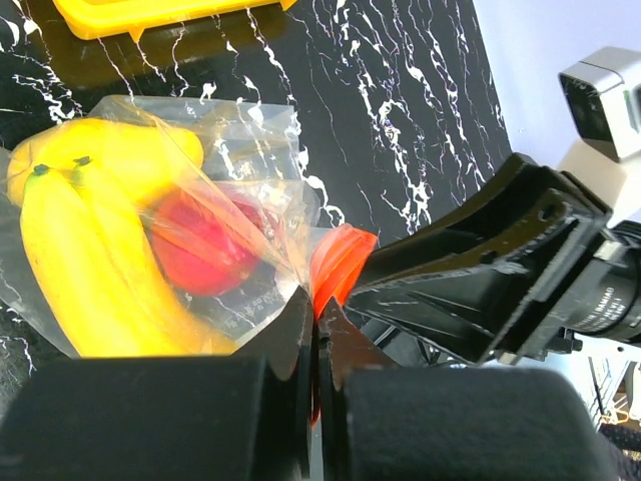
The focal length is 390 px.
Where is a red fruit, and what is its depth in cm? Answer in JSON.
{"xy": [205, 260], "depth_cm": 24.8}
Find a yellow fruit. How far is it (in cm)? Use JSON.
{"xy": [152, 159], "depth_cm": 25.4}
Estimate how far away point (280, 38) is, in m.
0.379
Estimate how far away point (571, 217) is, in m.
0.166
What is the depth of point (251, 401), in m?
0.034
